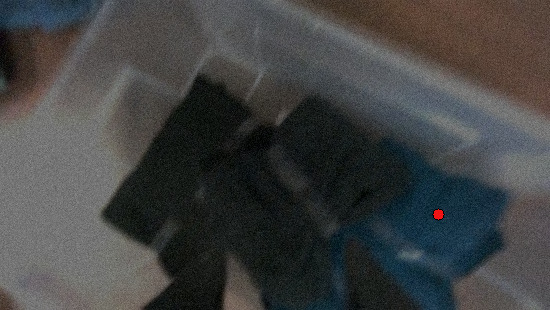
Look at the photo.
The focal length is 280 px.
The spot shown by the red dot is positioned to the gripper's right.
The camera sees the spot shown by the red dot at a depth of 0.207 m.
